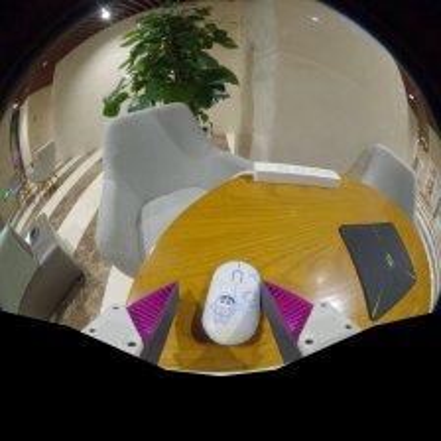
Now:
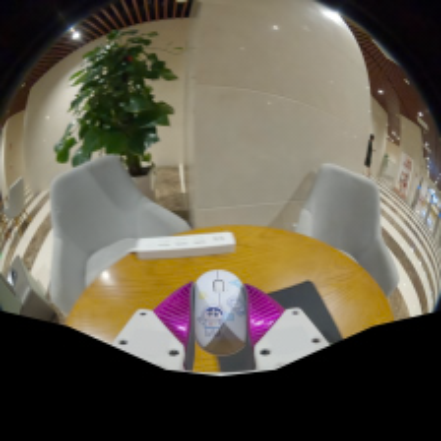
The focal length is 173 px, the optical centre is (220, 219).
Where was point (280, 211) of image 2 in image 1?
hidden
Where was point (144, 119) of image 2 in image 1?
[212, 76]
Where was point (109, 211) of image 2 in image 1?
[174, 157]
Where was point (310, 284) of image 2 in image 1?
[391, 225]
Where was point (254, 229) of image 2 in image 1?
[344, 177]
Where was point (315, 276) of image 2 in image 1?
[393, 222]
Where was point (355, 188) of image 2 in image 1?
[400, 171]
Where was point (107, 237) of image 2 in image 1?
[168, 184]
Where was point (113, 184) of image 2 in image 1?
[181, 130]
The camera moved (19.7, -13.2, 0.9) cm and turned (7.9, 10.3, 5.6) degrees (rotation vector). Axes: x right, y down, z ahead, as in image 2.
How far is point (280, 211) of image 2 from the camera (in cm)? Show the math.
In image 1: hidden, so can't triangulate
Depth: about 107.4 cm
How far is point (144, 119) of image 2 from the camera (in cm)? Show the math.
In image 1: (212, 76)
Lens distortion: too large to triangulate
Depth: about 92.3 cm
